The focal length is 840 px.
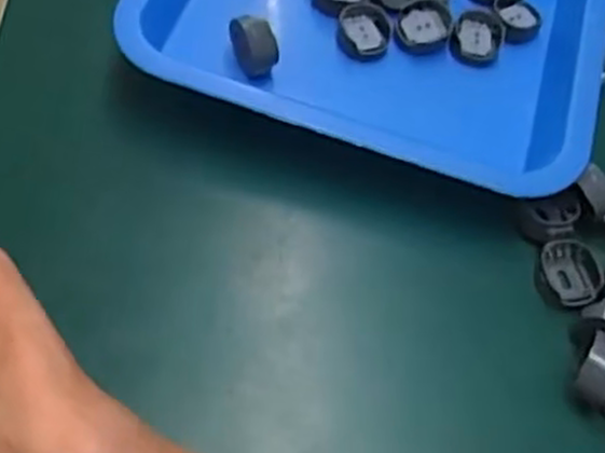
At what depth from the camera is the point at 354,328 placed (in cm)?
36.1

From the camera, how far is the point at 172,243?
369 millimetres

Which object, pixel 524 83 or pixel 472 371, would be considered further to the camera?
pixel 524 83

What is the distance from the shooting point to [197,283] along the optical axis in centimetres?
36.1

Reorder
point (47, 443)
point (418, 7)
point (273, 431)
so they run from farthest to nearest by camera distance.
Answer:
point (418, 7), point (273, 431), point (47, 443)

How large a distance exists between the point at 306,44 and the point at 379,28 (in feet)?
0.124

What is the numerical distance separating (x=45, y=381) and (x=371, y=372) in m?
0.145

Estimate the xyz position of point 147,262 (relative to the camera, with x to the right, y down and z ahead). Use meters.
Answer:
(-0.067, 0.015, 0.364)

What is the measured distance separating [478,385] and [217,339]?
0.356ft

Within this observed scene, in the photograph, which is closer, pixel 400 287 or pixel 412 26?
pixel 400 287

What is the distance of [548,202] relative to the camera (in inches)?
15.03

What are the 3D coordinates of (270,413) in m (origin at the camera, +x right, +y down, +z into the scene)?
(-0.013, 0.072, 0.339)

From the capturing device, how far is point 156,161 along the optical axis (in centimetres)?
38.7

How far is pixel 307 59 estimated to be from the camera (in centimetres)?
41.7

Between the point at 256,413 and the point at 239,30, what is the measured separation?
17.4 cm

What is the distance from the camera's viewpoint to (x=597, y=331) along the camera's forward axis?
0.343m

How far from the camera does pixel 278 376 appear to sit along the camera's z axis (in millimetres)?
348

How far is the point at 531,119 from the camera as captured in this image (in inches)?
15.24

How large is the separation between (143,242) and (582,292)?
0.192m

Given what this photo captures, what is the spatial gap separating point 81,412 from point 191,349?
0.102 metres

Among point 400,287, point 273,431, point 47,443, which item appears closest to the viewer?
point 47,443

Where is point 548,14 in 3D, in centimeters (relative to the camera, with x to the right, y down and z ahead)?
(12.9, -11.1, 43.4)

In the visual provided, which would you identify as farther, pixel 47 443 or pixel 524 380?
pixel 524 380
